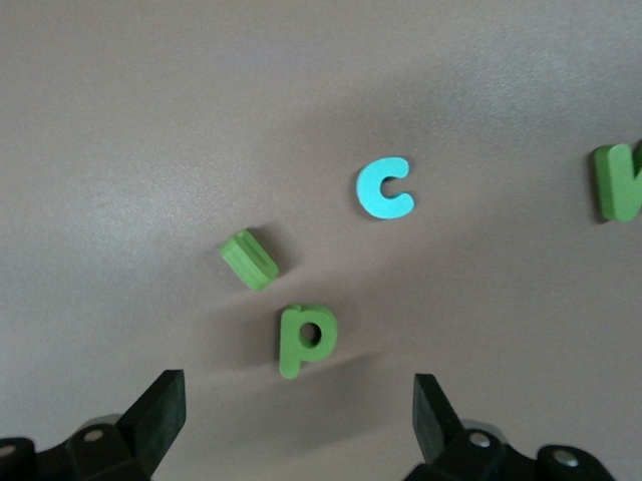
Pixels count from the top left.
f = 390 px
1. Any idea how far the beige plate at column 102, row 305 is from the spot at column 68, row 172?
I can't tell, because I don't see any beige plate.
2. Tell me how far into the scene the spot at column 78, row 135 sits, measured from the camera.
~16.3 centimetres.
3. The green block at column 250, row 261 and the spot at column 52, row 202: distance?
~9.5 centimetres.
